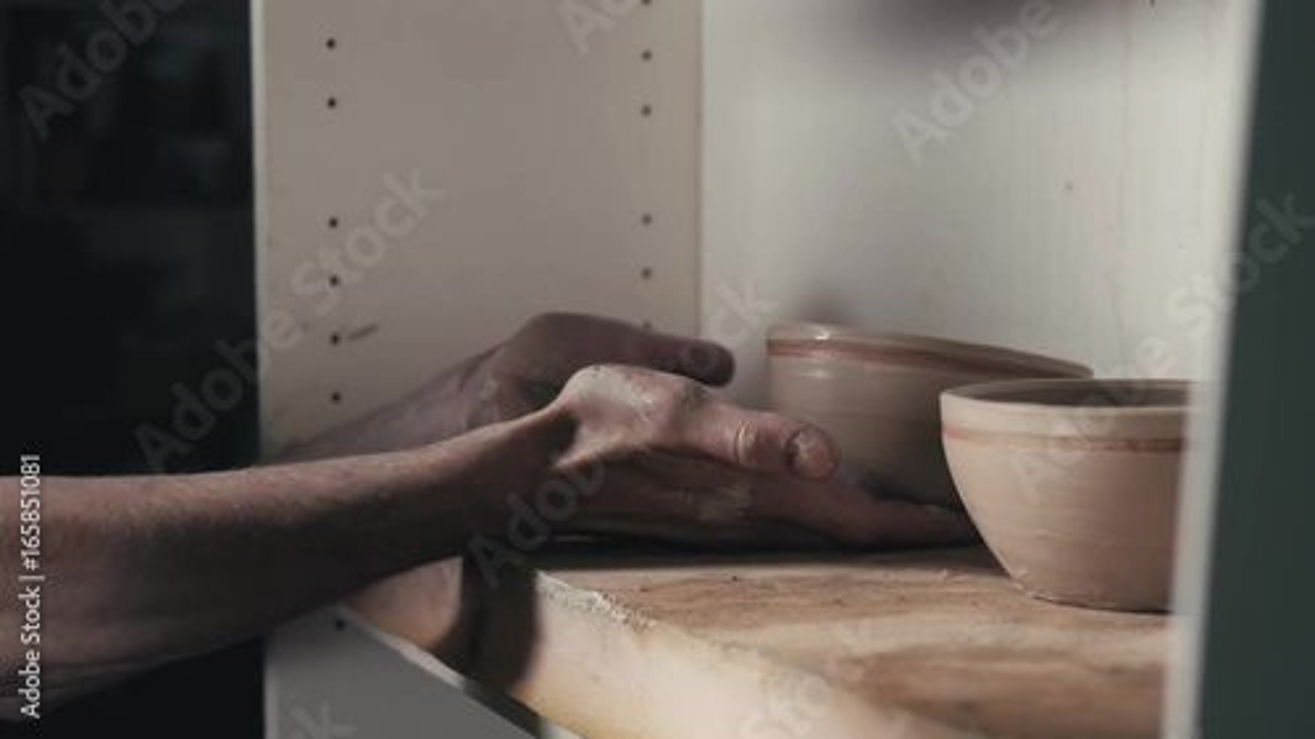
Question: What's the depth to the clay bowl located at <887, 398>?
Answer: 1.29 m.

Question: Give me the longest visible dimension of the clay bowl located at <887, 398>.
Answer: 0.16 m.

